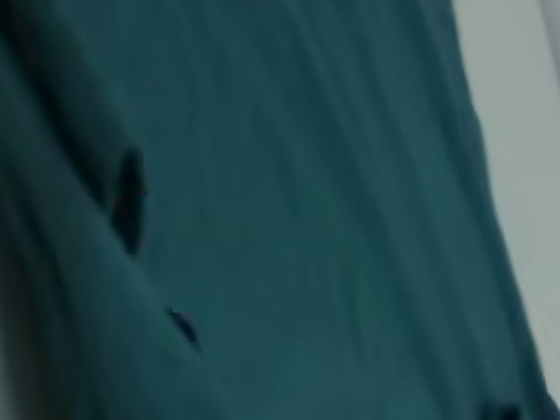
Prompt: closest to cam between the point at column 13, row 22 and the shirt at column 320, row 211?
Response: The closer one is the point at column 13, row 22.

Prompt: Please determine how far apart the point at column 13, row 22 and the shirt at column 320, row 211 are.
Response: 19.1 cm

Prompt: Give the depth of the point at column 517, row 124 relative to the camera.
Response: Somewhere near 90.5 cm.

